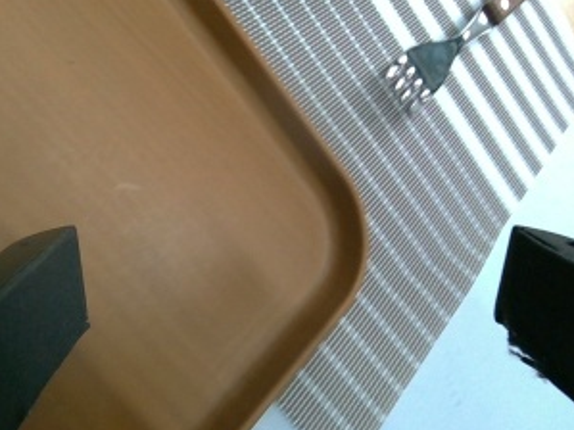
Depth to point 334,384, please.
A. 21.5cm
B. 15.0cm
B
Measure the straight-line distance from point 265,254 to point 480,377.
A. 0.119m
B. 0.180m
A
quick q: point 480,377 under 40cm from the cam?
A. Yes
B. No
A
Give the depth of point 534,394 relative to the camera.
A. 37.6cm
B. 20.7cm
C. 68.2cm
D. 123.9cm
B
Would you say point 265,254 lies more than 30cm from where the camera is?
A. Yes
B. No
B
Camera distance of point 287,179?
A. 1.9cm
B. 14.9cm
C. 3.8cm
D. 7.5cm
B
